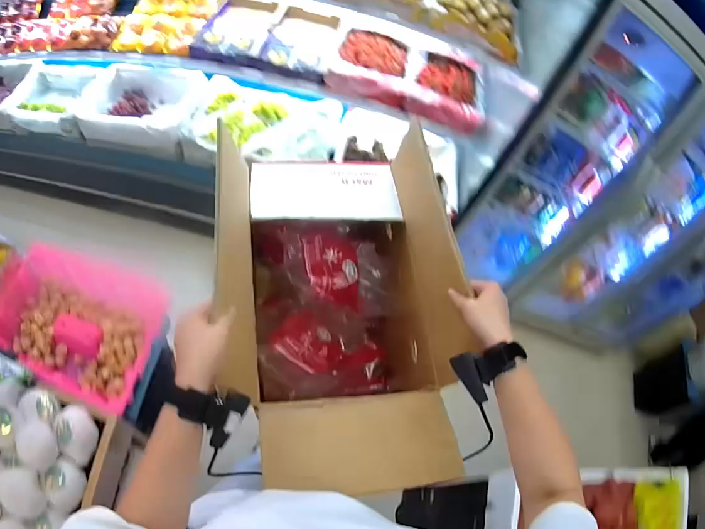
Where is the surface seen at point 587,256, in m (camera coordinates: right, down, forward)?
(1.161, -0.066, 1.646)

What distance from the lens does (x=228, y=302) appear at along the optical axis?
466 mm

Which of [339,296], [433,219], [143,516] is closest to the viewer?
[143,516]

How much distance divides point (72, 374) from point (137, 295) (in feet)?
0.844

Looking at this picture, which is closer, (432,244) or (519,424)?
(519,424)

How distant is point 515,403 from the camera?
0.397 m

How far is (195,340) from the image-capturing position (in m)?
0.410

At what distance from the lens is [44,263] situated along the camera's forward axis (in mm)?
717

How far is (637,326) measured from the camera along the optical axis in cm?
180.3

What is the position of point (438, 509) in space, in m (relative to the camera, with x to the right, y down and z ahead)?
(0.291, 0.761, 1.020)

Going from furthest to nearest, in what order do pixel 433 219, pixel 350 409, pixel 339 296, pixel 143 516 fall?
pixel 339 296 → pixel 433 219 → pixel 350 409 → pixel 143 516

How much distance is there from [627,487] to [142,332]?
1.323 metres

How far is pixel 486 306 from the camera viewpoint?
476 mm

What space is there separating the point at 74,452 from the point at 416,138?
33.46 inches

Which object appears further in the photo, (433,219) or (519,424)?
(433,219)

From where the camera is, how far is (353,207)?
0.719m

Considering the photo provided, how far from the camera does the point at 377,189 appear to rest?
0.758 m

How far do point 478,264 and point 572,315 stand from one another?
695 mm

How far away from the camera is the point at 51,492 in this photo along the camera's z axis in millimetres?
430

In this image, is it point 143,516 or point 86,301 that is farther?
point 86,301

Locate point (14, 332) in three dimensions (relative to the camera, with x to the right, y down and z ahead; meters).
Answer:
(-0.781, 0.139, 0.630)

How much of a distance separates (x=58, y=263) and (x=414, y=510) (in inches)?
51.50

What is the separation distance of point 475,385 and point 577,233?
142.4cm
